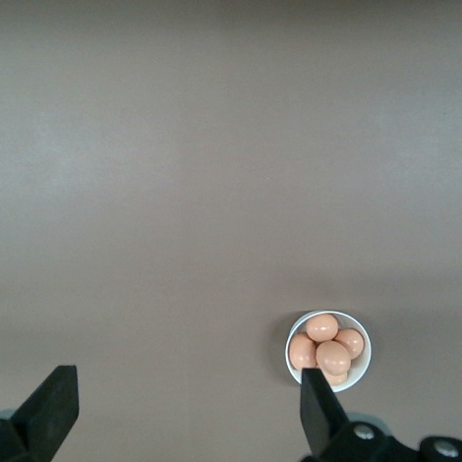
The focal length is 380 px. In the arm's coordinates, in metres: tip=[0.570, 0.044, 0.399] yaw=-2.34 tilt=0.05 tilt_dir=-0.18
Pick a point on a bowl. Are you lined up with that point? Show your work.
Bowl: at (360, 364)
Where the gripper would land: (216, 258)
Error right in the image ≈ 0.200 m
Error up in the image ≈ -0.146 m
Image right, in the arm's axes = (cos(yaw), sin(yaw)) = (cos(-2.34), sin(-2.34)) = (-0.696, -0.718)
Image up, in the arm's axes = (-sin(yaw), cos(yaw)) = (0.718, -0.696)
Move = error right × image right + error up × image up = 0.200 × (-0.696, -0.718) + (-0.146) × (0.718, -0.696) = (-0.244, -0.042) m
Goal = tip + move = (0.570, 0.044) + (-0.244, -0.042) = (0.326, 0.002) m
Distance to move = √((-0.244)² + (-0.042)²) = 0.248 m
Lined up (within 0.02 m)? 0.248 ≥ 0.02, so no
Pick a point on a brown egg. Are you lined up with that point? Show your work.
Brown egg: at (331, 356)
Where the gripper would land: (216, 258)
Error right in the image ≈ 0.153 m
Error up in the image ≈ -0.123 m
Image right, in the arm's axes = (cos(yaw), sin(yaw)) = (cos(-2.34), sin(-2.34)) = (-0.696, -0.718)
Image up, in the arm's axes = (-sin(yaw), cos(yaw)) = (0.718, -0.696)
Move = error right × image right + error up × image up = 0.153 × (-0.696, -0.718) + (-0.123) × (0.718, -0.696) = (-0.195, -0.024) m
Goal = tip + move = (0.570, 0.044) + (-0.195, -0.024) = (0.375, 0.020) m
Distance to move = √((-0.195)² + (-0.024)²) = 0.196 m
Lined up (within 0.02 m)? 0.196 ≥ 0.02, so no
